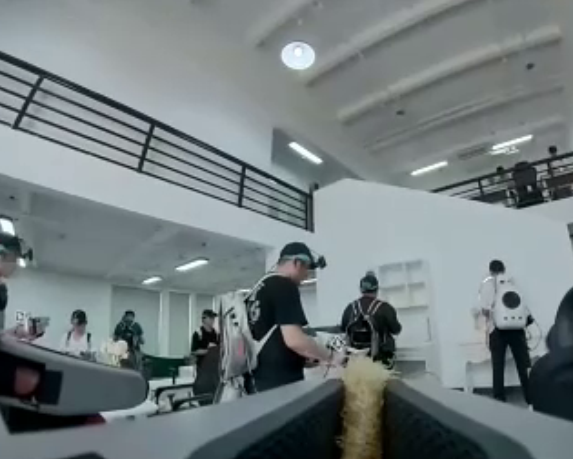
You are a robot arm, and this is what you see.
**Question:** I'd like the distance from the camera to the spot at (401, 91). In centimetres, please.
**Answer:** 490.9 centimetres

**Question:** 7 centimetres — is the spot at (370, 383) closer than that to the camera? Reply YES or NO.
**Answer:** NO

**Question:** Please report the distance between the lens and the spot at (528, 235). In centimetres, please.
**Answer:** 243.6 centimetres

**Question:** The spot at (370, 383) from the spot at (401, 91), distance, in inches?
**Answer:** 237.0 inches

